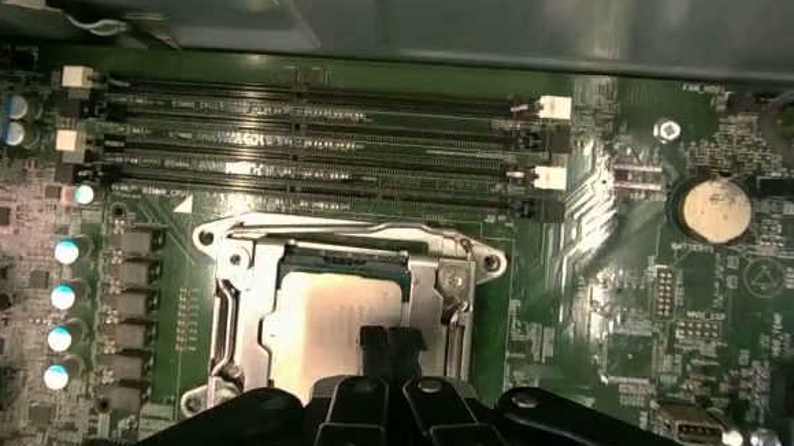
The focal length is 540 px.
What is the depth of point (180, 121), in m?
0.185
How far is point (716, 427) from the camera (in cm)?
15.7
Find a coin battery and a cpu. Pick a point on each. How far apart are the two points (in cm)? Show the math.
Coin battery: at (715, 207), depth ~ 16.6 cm
Cpu: at (318, 312), depth ~ 17.3 cm
Gap in the image plane ~ 12.8 cm
Depth gap = 17.3 - 16.6 = 0.7 cm
Straight-line distance = sqrt(gap in the image plane**2 + depth gap**2) = sqrt(12.8**2 + 0.7**2) = 12.8 cm
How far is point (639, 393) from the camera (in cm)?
17.2
